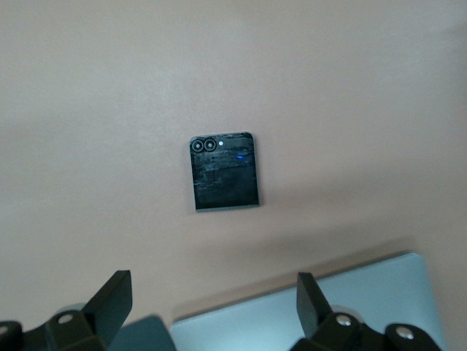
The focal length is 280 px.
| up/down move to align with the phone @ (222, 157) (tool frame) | 6 centimeters up |
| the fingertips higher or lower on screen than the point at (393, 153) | lower |
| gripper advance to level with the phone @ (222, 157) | 16 centimeters |
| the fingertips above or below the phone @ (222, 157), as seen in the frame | below |
